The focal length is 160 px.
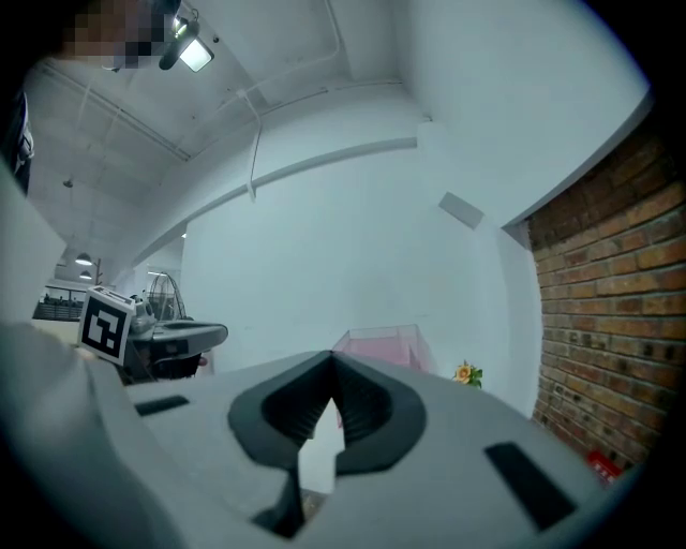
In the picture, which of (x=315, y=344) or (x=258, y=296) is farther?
(x=258, y=296)

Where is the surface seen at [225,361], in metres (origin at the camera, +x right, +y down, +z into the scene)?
(-0.822, 0.649, 0.958)

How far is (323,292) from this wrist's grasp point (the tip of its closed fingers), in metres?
0.740

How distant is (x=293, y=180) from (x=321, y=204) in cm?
31.2

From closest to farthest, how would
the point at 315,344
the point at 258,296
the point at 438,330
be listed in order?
1. the point at 438,330
2. the point at 315,344
3. the point at 258,296

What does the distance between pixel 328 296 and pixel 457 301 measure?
642mm

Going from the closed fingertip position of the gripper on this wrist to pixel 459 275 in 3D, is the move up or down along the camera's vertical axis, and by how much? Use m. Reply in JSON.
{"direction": "up", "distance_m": 0.044}

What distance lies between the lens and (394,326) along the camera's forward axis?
695 millimetres

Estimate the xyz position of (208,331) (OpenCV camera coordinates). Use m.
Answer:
(-0.179, 0.081, 0.181)

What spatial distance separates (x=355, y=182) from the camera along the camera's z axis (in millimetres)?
880

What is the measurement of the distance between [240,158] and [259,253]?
3.245 feet

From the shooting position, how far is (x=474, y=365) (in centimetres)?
59.2

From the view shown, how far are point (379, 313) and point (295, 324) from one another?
459 millimetres

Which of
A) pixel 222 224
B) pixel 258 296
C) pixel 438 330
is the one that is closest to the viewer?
pixel 438 330

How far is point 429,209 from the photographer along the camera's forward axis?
2.490 feet

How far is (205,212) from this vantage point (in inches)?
48.12

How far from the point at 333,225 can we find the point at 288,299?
1.590ft

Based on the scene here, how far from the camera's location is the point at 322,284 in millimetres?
848

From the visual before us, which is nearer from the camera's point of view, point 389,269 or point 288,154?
point 389,269

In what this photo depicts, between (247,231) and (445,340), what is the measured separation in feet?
4.464

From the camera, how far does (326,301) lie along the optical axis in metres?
0.831

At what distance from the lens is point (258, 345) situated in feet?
2.955

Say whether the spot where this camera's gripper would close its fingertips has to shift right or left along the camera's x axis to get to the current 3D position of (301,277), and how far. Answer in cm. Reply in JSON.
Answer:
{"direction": "left", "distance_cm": 19.5}

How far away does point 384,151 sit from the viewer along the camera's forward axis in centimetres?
86.5

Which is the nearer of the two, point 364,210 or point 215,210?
point 364,210

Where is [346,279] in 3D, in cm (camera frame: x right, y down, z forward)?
(4.4, 3.1, 82.0)

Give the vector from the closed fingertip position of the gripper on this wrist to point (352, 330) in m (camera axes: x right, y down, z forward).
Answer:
(0.072, 0.217, 0.625)
